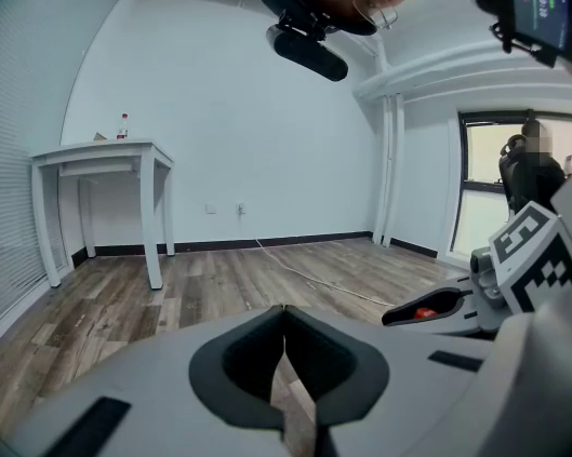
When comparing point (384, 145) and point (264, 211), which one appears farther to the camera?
point (384, 145)

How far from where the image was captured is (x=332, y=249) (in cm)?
170.3

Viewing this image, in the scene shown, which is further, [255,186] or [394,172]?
[394,172]

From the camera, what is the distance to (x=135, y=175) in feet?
2.149

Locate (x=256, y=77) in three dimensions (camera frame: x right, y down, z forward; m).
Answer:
(-0.267, -1.419, 1.164)

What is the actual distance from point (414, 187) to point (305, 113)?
1.572 m

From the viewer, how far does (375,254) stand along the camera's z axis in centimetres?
160.1

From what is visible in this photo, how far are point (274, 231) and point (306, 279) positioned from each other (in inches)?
28.12

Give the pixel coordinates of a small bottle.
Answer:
(123, 122)

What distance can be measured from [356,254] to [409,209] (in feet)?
3.326

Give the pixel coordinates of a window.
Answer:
(484, 196)

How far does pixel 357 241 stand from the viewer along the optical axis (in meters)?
2.063

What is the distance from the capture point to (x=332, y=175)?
5.955 feet

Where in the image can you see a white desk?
[100,155]

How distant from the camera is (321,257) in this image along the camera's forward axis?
4.692 feet

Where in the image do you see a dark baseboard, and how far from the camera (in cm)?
(289, 240), 172.5 cm

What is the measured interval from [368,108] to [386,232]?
5.929 ft

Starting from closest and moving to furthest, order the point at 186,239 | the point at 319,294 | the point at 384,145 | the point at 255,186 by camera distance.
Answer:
the point at 319,294, the point at 186,239, the point at 255,186, the point at 384,145

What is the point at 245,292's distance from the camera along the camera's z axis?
0.826m

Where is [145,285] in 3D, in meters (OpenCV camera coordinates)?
(-0.786, 0.331, 0.716)

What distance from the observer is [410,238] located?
69.96 inches
